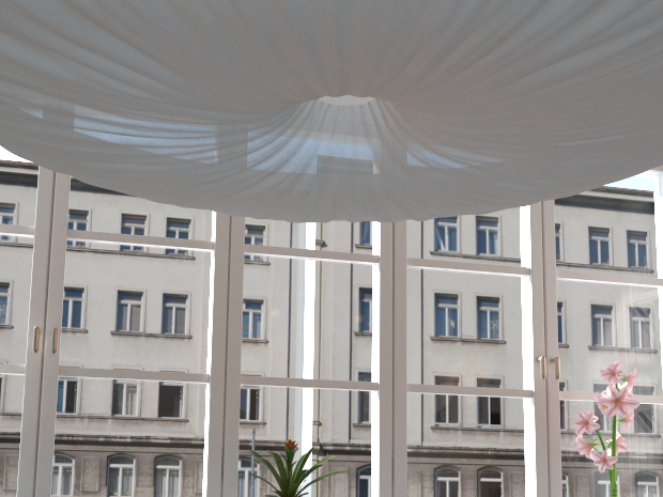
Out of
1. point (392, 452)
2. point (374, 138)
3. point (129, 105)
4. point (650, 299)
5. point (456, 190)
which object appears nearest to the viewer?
point (129, 105)

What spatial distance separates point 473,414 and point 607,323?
884cm

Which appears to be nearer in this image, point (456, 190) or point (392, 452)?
point (456, 190)

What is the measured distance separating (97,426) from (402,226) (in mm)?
56018

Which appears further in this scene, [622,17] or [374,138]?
[374,138]

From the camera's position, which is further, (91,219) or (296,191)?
(91,219)

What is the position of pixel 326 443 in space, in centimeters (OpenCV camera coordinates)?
(-27, 1116, 5354)

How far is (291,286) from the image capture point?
58.3 metres

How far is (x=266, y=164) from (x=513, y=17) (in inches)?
22.3

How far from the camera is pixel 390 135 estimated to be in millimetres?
1500

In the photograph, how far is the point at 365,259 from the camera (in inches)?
155

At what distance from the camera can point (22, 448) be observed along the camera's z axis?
3361mm

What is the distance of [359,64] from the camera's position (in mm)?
1165

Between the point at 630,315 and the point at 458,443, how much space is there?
11629 millimetres

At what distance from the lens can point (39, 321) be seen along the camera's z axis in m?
3.49

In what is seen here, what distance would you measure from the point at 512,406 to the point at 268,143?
52.3 m

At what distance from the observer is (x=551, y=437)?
3.95m

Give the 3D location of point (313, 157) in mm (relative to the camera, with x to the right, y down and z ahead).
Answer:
(-29, -145, 1545)

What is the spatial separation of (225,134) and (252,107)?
0.11 m

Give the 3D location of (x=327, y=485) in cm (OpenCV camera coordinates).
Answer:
(-20, 1347, 5281)

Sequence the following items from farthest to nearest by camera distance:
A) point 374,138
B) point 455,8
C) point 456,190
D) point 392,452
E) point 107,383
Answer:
point 107,383 → point 392,452 → point 456,190 → point 374,138 → point 455,8

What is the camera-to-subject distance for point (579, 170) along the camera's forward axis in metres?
1.56

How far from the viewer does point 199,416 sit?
187 ft
